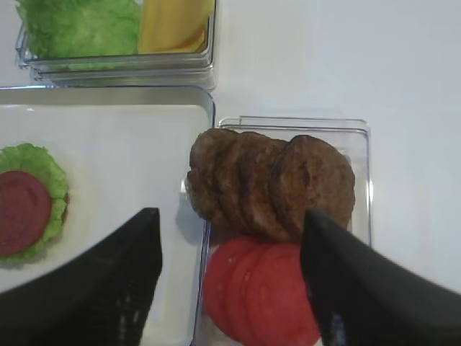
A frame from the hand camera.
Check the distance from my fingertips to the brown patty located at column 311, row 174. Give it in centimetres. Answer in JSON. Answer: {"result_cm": 19.0}
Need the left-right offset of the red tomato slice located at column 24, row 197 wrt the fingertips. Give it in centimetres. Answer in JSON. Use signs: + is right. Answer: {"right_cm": -19.8}
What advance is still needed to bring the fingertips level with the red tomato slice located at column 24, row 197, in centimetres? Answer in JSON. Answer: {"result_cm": 20.1}
